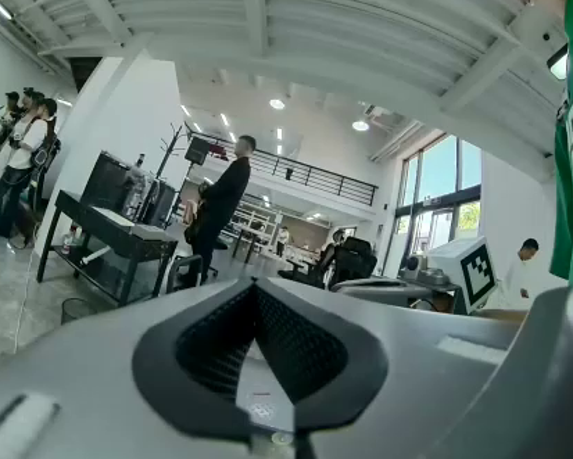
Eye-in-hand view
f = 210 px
Depth estimate for point (x=351, y=83), please. ~156 centimeters
Any idea how far point (x=225, y=366) is from point (x=144, y=221)? ~386 centimeters
What depth does the camera see point (x=144, y=221) at? ~312 centimeters
